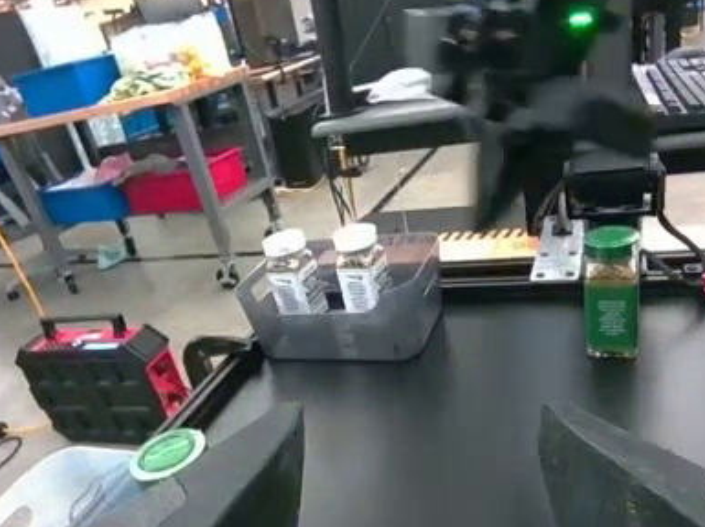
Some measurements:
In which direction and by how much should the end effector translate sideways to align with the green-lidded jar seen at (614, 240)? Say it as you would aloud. nineteen centimetres to the right
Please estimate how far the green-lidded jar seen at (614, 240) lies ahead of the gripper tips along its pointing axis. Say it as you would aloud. thirty-seven centimetres
